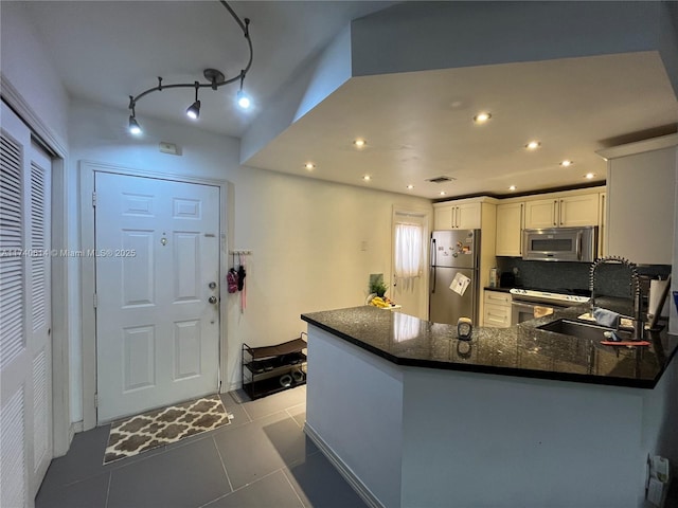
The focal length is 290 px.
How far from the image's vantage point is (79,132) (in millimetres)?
2166

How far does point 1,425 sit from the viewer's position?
119cm

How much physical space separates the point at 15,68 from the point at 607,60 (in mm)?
2566

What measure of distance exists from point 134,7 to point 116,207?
58.5 inches

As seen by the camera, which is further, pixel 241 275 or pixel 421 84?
pixel 241 275

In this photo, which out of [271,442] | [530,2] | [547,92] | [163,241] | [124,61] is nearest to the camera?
[530,2]

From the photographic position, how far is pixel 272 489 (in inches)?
66.9

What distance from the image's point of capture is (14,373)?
4.29 ft

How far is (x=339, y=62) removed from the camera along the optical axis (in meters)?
1.45

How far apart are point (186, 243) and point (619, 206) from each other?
350cm

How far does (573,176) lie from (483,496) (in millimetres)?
3264

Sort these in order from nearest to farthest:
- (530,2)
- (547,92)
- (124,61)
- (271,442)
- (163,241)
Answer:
(530,2), (547,92), (124,61), (271,442), (163,241)

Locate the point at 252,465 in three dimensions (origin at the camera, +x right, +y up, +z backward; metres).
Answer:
(-0.57, -1.39, -1.89)

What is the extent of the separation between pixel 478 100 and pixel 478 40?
1.10 ft

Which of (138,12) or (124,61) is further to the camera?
(124,61)

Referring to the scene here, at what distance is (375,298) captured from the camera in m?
3.53

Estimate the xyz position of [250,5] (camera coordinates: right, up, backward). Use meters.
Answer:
(-0.41, 1.15, -1.33)

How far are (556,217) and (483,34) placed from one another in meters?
3.23

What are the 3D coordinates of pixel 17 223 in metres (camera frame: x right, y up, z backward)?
(-1.55, 0.15, -1.39)

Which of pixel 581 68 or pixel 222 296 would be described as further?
pixel 222 296

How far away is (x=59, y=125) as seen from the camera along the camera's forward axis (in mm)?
1911

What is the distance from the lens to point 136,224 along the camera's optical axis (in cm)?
238

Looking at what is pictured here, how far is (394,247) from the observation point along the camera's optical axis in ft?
13.8
